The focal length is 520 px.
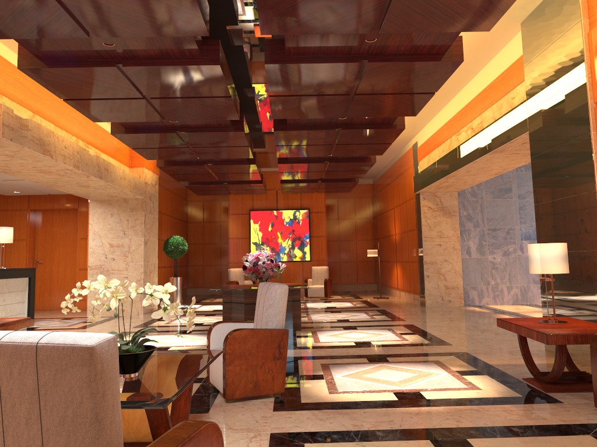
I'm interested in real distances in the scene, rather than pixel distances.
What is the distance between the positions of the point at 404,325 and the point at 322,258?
26.5 ft

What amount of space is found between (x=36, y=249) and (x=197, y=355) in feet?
38.9

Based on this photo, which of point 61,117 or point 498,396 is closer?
point 498,396

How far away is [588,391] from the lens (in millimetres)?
4358

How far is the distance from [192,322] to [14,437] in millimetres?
1691

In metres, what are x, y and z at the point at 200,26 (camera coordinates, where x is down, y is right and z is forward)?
(-1.59, -0.88, 4.65)

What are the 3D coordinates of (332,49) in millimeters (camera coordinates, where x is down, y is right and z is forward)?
(-1623, 360, 5447)

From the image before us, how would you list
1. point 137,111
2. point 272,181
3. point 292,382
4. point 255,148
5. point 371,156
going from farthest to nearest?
point 272,181 → point 255,148 → point 371,156 → point 137,111 → point 292,382

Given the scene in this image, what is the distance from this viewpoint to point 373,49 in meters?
5.49

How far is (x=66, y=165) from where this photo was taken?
319 inches

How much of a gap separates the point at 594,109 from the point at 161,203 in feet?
40.6

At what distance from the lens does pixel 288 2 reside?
425 centimetres

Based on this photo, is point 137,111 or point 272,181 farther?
point 272,181

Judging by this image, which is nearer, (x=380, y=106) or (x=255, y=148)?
(x=380, y=106)

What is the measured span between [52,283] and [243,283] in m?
5.49

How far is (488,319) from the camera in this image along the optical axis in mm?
9497

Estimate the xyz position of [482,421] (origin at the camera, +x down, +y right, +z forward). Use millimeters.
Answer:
(1551, 1302, 3657)

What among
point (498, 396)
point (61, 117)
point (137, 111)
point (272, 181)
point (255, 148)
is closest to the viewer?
point (498, 396)

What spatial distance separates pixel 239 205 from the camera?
1711 cm

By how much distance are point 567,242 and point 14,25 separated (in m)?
5.95

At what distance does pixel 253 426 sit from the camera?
3.66 metres

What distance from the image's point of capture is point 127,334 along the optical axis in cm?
861

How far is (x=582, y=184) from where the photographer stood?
5408 mm
